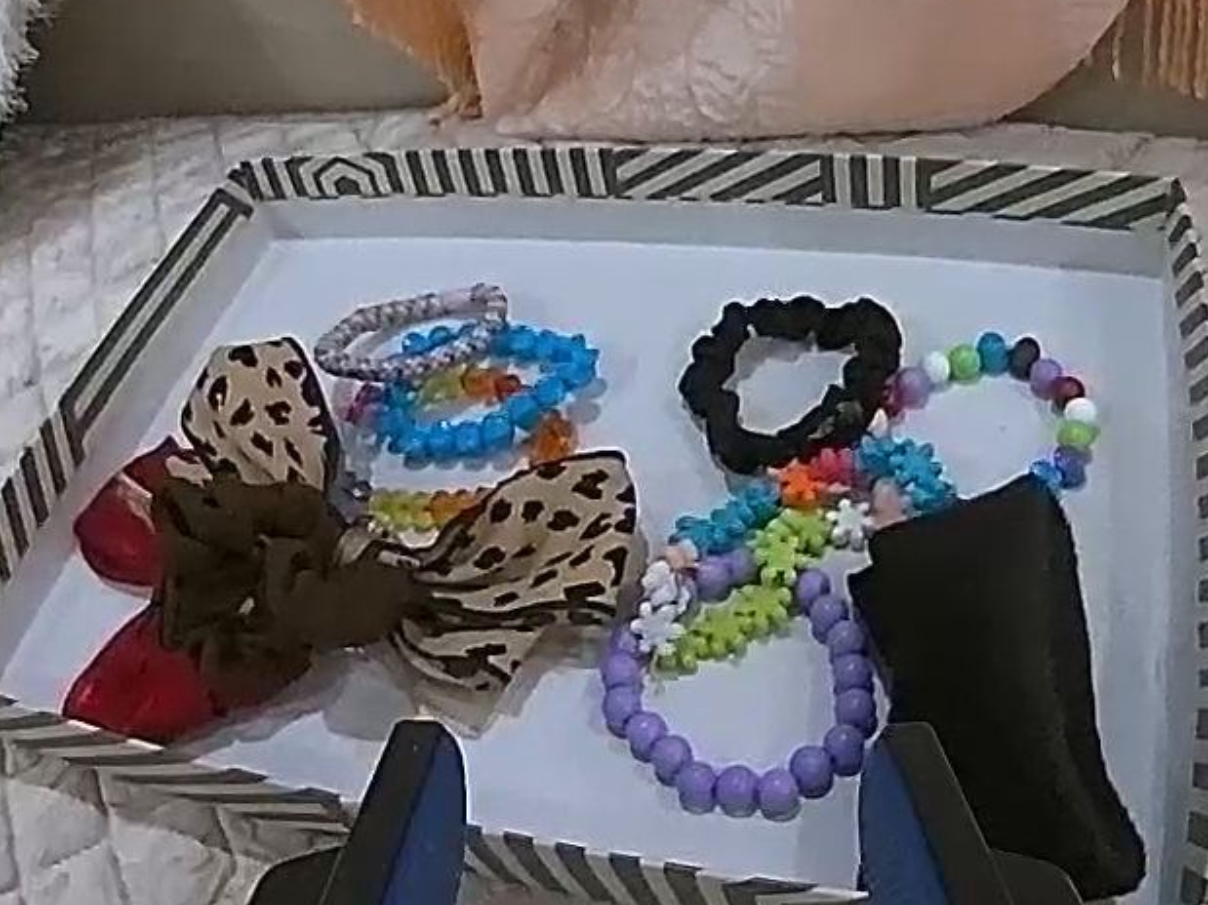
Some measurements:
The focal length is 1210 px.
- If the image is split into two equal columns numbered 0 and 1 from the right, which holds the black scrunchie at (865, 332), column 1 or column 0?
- Column 0
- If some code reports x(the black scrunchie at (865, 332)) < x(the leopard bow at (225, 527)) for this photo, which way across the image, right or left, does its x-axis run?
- Left
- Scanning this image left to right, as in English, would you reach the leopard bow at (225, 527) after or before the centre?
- Before
